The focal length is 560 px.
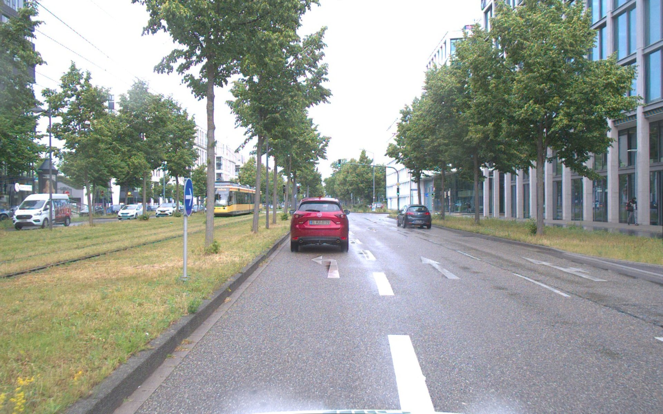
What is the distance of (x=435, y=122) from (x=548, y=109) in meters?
12.3

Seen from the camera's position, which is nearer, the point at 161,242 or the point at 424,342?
the point at 424,342

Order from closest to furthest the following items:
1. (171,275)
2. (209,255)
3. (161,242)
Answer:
(171,275)
(209,255)
(161,242)

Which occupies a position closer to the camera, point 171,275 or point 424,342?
point 424,342

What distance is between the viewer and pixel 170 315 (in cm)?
669

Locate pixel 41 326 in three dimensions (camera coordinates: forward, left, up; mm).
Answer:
(6345, 3364, -1336)

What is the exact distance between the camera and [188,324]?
646cm

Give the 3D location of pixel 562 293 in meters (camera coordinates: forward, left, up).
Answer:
(9.99, -4.05, -1.53)

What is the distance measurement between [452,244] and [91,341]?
16.9m

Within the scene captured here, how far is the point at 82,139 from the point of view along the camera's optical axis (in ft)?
104

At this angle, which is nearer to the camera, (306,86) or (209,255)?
(209,255)

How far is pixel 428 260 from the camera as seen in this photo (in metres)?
15.4

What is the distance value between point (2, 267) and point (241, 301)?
23.4 feet

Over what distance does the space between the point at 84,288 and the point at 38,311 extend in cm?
188

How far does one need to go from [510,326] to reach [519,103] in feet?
58.5

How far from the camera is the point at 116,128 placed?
41.3 meters

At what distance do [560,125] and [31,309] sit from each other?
778 inches

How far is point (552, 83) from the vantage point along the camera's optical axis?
21.7 metres

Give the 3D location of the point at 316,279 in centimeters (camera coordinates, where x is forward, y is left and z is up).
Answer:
(1131, 42, -148)

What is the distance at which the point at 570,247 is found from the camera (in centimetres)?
1799

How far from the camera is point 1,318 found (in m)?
6.93

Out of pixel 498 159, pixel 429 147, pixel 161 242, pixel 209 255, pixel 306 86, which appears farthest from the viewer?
pixel 429 147

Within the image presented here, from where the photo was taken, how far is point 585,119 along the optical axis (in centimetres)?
2164
